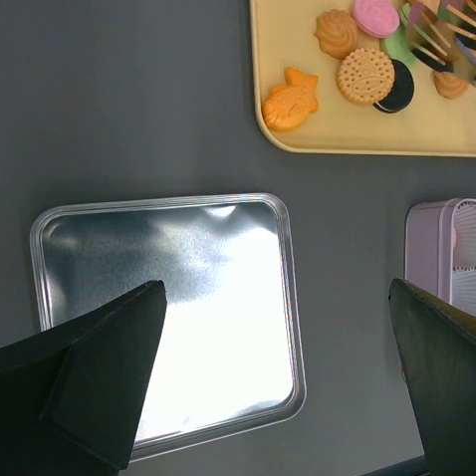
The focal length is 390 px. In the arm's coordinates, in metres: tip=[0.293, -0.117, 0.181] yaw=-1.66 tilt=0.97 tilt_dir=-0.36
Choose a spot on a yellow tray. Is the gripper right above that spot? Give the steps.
Yellow tray: at (469, 126)
Spot straight below the gripper: (200, 274)
Gap right in the image ≈ 0.275 m
Gap up in the image ≈ 0.149 m
Image right, in the arm's axes = (cos(yaw), sin(yaw)) = (cos(-1.66), sin(-1.66)) = (-0.089, -0.996)
Image up, in the arm's axes = (-sin(yaw), cos(yaw)) = (0.996, -0.089)
Move = gap right × image right + gap up × image up = 0.275 × (-0.089, -0.996) + 0.149 × (0.996, -0.089) = (0.124, -0.287) m
New position = tip + move = (0.293, -0.117) + (0.124, -0.287) = (0.417, -0.404) m
Length of the move = √(0.124² + (-0.287)²) = 0.313 m
Lined up (within 0.02 m)? 0.313 ≥ 0.02, so no
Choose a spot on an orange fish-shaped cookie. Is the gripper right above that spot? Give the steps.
Orange fish-shaped cookie: at (290, 104)
Spot straight below the gripper: (200, 274)
Gap right in the image ≈ 0.065 m
Gap up in the image ≈ 0.135 m
Image right, in the arm's axes = (cos(yaw), sin(yaw)) = (cos(-1.66), sin(-1.66)) = (-0.089, -0.996)
Image up, in the arm's axes = (-sin(yaw), cos(yaw)) = (0.996, -0.089)
Move = gap right × image right + gap up × image up = 0.065 × (-0.089, -0.996) + 0.135 × (0.996, -0.089) = (0.129, -0.077) m
New position = tip + move = (0.293, -0.117) + (0.129, -0.077) = (0.422, -0.194) m
Length of the move = √(0.129² + (-0.077)²) = 0.150 m
Lined up (within 0.02 m)? 0.150 ≥ 0.02, so no
